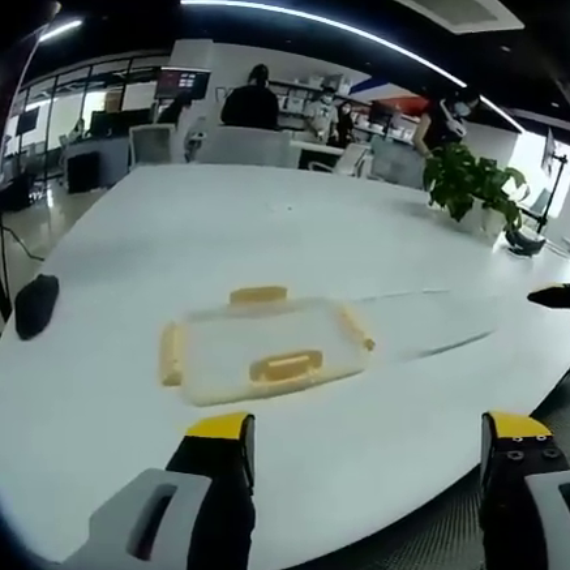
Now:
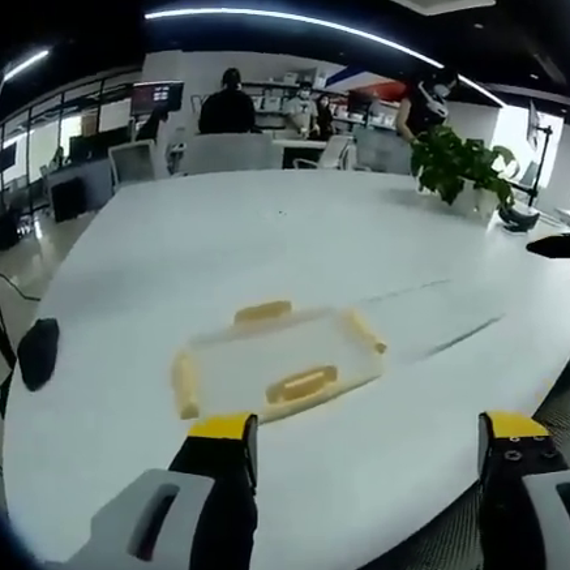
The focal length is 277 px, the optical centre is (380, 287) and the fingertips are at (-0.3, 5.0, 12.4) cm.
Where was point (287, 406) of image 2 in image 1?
[269, 386]
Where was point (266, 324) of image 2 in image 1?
[261, 307]
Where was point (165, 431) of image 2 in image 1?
[146, 397]
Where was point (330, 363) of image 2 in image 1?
[316, 348]
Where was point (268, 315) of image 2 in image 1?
[263, 298]
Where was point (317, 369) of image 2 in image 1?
[302, 352]
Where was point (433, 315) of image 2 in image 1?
[427, 321]
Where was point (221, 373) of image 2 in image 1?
[209, 347]
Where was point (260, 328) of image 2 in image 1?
[254, 310]
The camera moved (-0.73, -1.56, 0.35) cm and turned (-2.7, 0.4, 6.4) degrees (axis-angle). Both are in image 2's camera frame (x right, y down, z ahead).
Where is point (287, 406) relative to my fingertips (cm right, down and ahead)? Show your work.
Same point in image 1: (269, 386)
Lens distortion: too large to triangulate
Depth ≈ 19.4 cm
Right of the camera ≈ -7.2 cm
Down from the camera ≈ 9.3 cm
From the fingertips = (right, down, depth) - fingertips = (-7.2, 9.3, 19.4) - (-0.3, 5.0, 12.4) = (-6.9, 4.3, 7.0) cm
Between the fingers? no
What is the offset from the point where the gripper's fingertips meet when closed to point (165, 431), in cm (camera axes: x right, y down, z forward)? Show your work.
Same point in image 1: (146, 397)
Lens distortion: too large to triangulate
Depth ≈ 14.3 cm
Right of the camera ≈ -16.7 cm
Down from the camera ≈ 11.1 cm
From the fingertips = (right, down, depth) - fingertips = (-16.7, 11.1, 14.3) - (-0.3, 5.0, 12.4) = (-16.4, 6.1, 1.9) cm
Between the fingers? no
